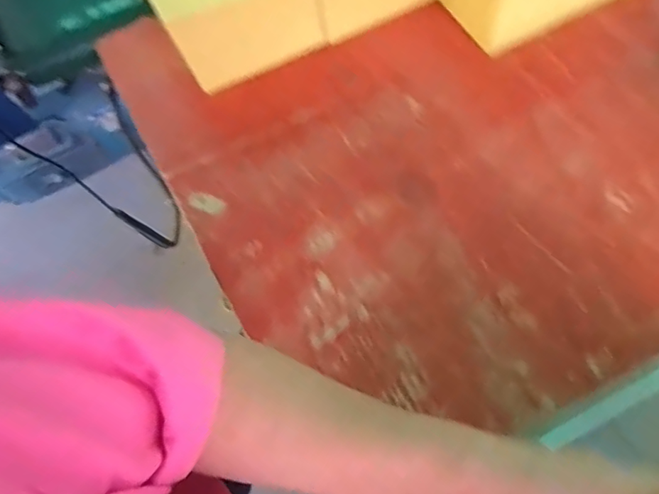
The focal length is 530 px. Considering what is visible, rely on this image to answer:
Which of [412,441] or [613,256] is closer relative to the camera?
[412,441]

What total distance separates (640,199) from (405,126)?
0.263m

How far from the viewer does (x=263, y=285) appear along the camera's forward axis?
531 millimetres

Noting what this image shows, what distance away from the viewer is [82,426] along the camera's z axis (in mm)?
231

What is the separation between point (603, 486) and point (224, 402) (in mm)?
220

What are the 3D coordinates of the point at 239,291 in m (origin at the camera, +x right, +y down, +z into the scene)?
(-0.086, 0.043, 0.526)

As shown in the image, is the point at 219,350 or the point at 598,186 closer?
the point at 219,350

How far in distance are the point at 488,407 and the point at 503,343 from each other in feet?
0.209

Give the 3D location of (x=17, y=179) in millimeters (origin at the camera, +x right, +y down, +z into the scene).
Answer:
(-677, -148, 1207)

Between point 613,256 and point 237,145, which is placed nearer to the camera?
point 613,256

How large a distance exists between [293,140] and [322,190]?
0.072 m

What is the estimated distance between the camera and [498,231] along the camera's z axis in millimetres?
543

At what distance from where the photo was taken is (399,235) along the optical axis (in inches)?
21.56

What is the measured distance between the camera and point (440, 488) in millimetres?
301

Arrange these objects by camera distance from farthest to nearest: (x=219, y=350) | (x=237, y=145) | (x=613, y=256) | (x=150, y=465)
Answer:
1. (x=237, y=145)
2. (x=613, y=256)
3. (x=219, y=350)
4. (x=150, y=465)

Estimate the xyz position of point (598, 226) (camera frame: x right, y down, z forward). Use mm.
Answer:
(283, -21, 539)

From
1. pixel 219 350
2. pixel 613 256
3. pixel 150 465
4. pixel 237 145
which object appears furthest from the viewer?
pixel 237 145

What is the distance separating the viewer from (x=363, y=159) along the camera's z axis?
578 millimetres

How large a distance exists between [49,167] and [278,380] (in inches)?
43.45

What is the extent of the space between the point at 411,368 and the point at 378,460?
7.38 inches

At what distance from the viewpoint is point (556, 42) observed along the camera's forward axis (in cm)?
62.4

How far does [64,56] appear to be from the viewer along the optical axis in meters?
0.680

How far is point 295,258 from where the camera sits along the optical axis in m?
0.543
